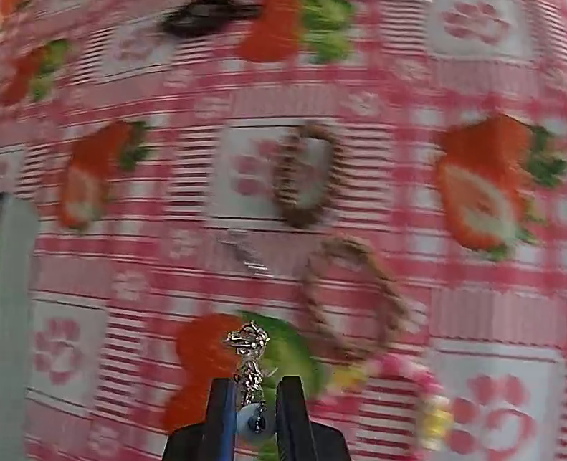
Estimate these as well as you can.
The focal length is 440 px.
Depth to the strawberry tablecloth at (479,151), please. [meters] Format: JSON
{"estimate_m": 0.23}
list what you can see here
Two brown braided rings, a pink and yellow beaded bracelet, a silver chain with a light-blue charm, a small silvery item, a dark item at the top, a patterned tablecloth and dark gripper jaws.
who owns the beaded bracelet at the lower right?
Can't tell from the photo.
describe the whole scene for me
A gripper reaches in from the bottom edge over a table covered in a pink and white checked cloth with strawberry and paw prints. A silver chain with a pale blue piece is at the gripper's tips. Brown braided rings and other small accessories are spread over the cloth.
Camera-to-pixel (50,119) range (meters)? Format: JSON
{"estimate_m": 0.33}
